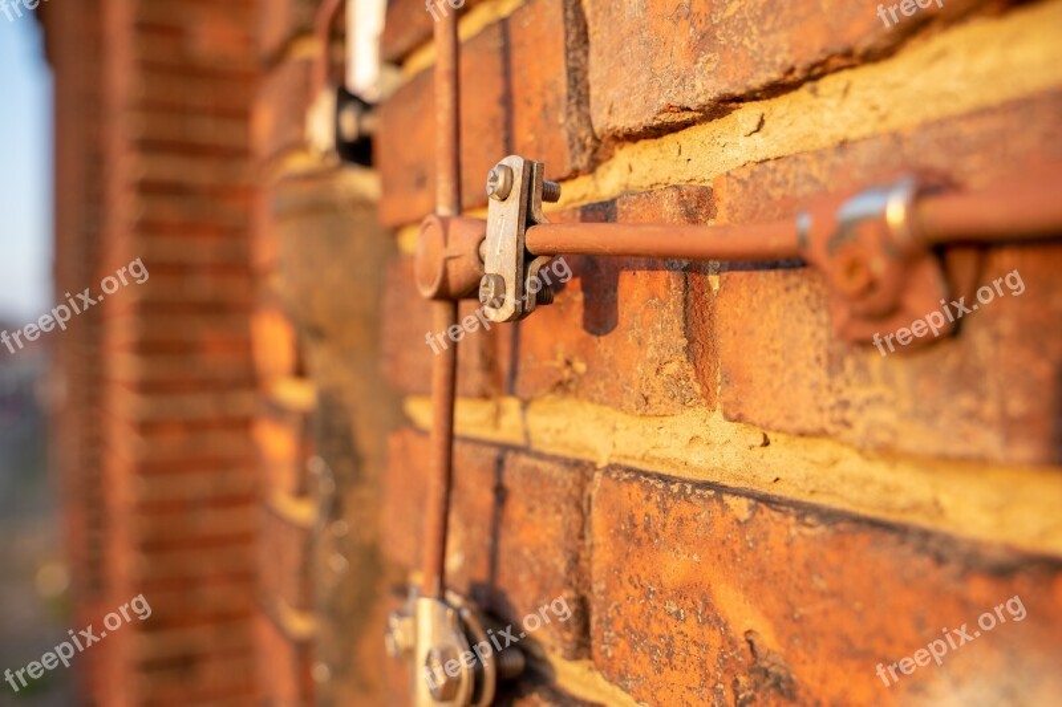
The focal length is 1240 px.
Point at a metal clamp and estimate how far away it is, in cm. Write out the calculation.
Position in the image: (509, 239)
Endpoints: (507, 320), (521, 157)
Apparent size = sqrt((521 - 507)^2 + (320 - 157)^2) = 164 px
Actual size ≈ 5.1 cm
Distance from the camera = focal length * actual size / apparent size = 1240 * 5.1 / 164 = 38.6 cm
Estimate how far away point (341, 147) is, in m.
0.601
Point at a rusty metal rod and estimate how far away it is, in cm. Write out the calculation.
Position in the image: (445, 315)
Endpoints: (437, 597), (453, 12)
Apparent size = sqrt((453 - 437)^2 + (597 - 12)^2) = 585 px
Actual size ≈ 21.1 cm
Distance from the camera = focal length * actual size / apparent size = 1240 * 21.1 / 585 = 44.7 cm
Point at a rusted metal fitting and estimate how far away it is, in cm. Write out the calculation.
Position in the image: (875, 259)
Endpoints: (851, 195), (900, 326)
Apparent size = sqrt((900 - 851)^2 + (326 - 195)^2) = 140 px
Actual size ≈ 3.4 cm
Distance from the camera = focal length * actual size / apparent size = 1240 * 3.4 / 140 = 30.1 cm
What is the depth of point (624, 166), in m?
0.413
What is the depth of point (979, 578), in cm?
30.5
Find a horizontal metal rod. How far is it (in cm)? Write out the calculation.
Position in the image: (669, 240)
Endpoints: (529, 240), (797, 243)
Apparent size = sqrt((797 - 529)^2 + (243 - 240)^2) = 268 px
Actual size ≈ 7.4 cm
Distance from the camera = focal length * actual size / apparent size = 1240 * 7.4 / 268 = 34.2 cm
